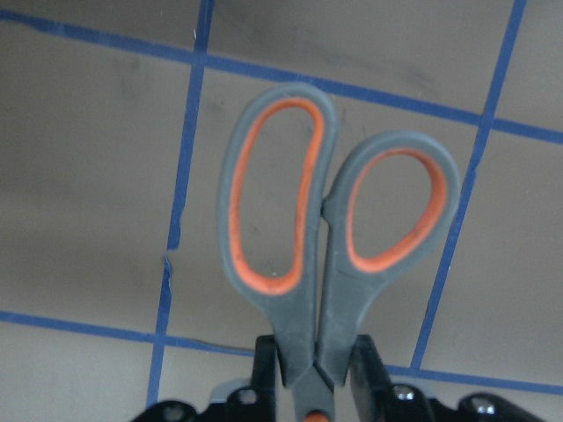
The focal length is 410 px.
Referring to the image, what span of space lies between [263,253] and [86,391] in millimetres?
208

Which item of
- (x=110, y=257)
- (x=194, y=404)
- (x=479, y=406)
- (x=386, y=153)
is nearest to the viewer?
(x=479, y=406)

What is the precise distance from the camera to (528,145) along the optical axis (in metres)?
0.344

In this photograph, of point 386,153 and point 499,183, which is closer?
point 386,153

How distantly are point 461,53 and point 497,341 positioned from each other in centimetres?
26.4

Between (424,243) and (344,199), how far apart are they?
0.147 feet

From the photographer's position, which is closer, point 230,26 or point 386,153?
point 386,153

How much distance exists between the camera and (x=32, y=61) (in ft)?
1.002

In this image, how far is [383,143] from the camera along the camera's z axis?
135 millimetres

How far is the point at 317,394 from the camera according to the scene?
144 mm

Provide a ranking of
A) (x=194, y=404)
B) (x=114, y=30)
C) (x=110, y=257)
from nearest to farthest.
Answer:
(x=114, y=30) < (x=110, y=257) < (x=194, y=404)

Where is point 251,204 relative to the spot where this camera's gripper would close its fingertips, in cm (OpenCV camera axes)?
(-3.8, -6.5, 18.1)

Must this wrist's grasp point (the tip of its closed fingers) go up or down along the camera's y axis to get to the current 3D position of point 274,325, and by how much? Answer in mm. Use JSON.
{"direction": "up", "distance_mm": 18}

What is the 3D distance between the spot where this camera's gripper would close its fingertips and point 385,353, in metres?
0.248

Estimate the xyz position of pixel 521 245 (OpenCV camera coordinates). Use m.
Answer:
(0.213, 0.030, 0.364)

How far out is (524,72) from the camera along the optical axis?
0.329m

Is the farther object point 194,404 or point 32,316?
point 194,404

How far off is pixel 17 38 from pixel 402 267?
32.2 centimetres

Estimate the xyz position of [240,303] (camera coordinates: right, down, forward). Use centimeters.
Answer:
(-3.7, 8.1, 36.1)

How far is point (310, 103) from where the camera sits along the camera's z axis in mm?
158

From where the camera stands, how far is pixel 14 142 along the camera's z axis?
1.044 ft

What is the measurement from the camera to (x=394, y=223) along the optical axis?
13.88 inches

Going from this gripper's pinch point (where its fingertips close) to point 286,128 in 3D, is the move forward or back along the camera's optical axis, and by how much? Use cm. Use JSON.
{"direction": "forward", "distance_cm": 16.8}

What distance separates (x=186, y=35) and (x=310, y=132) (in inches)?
4.71

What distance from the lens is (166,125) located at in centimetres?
32.2

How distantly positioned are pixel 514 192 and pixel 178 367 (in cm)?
33.6

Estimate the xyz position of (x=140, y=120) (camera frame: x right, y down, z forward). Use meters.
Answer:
(-0.112, -0.072, 0.320)
